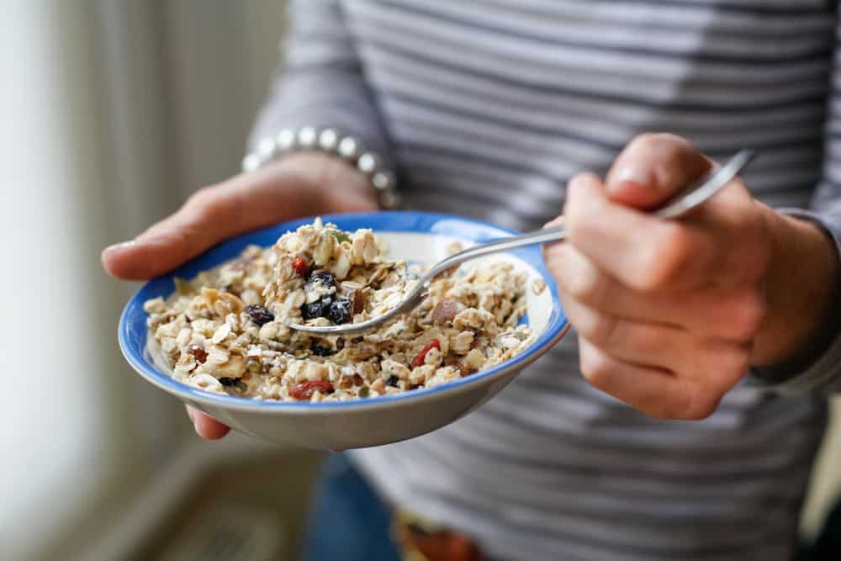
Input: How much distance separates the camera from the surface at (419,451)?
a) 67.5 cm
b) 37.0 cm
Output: a) 67.5 cm
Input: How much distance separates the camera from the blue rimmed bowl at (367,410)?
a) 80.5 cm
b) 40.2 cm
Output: b) 40.2 cm
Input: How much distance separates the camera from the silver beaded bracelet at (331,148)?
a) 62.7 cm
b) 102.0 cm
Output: a) 62.7 cm
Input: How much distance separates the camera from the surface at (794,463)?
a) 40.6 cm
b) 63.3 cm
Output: b) 63.3 cm
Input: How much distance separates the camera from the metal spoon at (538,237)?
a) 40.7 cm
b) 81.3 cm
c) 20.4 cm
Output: a) 40.7 cm
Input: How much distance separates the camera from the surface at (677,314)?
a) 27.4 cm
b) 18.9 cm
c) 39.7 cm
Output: c) 39.7 cm
